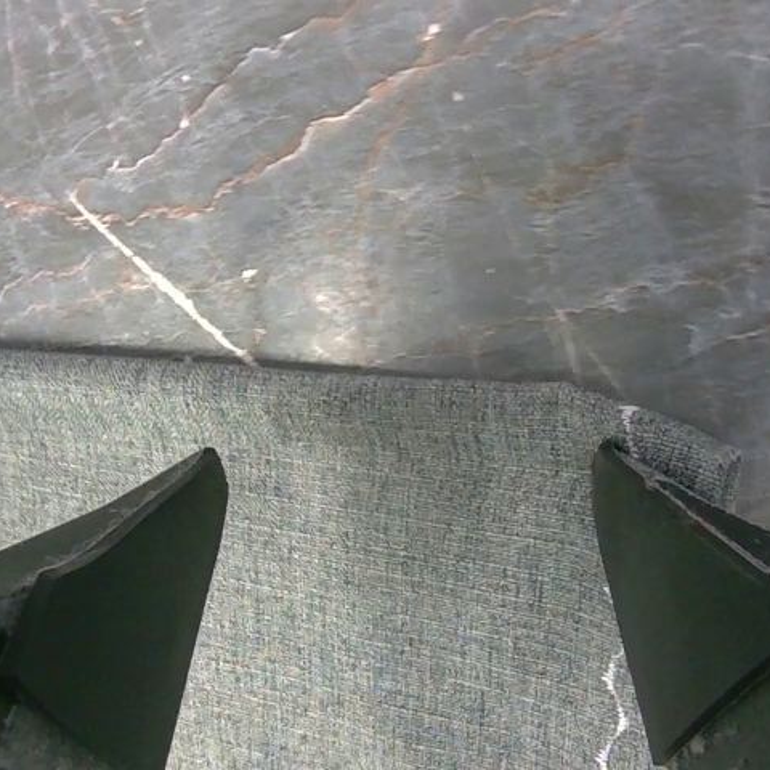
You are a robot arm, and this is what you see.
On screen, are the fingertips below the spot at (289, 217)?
yes
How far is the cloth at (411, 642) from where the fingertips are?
55 mm
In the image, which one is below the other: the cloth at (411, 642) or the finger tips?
the cloth at (411, 642)
